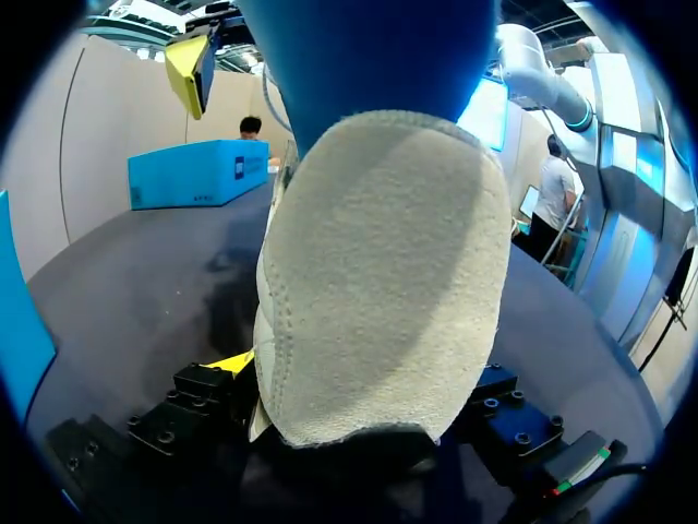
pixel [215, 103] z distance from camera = 171 cm
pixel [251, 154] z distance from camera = 53 cm
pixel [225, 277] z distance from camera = 20 cm
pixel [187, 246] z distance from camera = 25 cm
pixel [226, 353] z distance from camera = 12 cm
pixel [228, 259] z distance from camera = 23 cm
